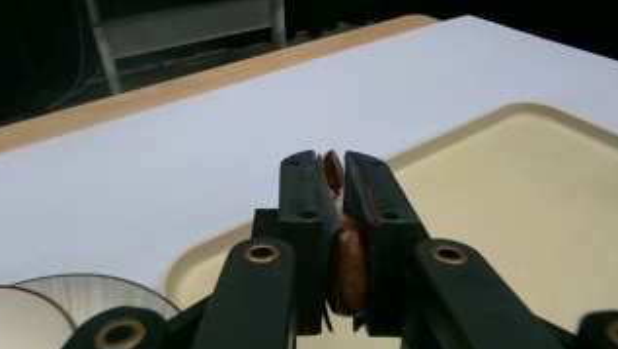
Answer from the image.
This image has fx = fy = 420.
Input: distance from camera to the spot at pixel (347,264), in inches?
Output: Somewhere near 3.2 inches.
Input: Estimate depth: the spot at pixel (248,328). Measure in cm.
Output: About 5.7 centimetres from the camera.
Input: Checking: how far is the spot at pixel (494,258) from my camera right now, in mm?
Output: Maybe 337 millimetres.
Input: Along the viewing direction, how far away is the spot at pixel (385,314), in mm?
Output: 80 millimetres.
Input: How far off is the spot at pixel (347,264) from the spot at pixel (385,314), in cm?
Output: I'd say 1.1 centimetres.
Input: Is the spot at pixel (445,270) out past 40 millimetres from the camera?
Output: Yes
